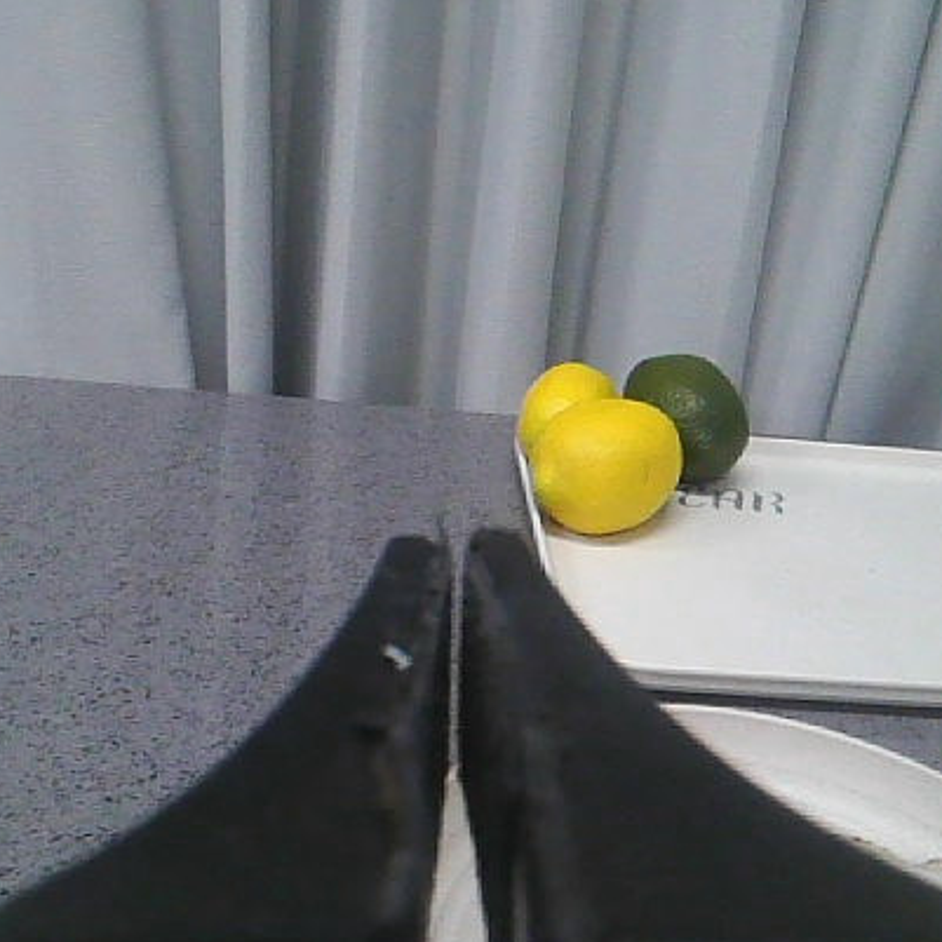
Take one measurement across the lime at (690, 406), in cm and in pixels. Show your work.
Real span ≈ 7.1 cm
Edges: (657, 358), (730, 465)
Span in the image = √((730 − 657)² + (465 − 358)²) = 130 px
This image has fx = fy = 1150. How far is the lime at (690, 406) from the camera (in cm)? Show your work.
Distance from the camera = focal length × real span ÷ span in the image = 1150 × 7.1 ÷ 130 = 62.8 cm
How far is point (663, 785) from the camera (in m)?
0.069
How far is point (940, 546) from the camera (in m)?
0.586
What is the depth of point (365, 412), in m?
0.717
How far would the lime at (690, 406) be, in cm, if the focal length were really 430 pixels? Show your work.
Distance from the camera = focal length × real span ÷ span in the image = 430 × 7.1 ÷ 130 = 23.5 cm
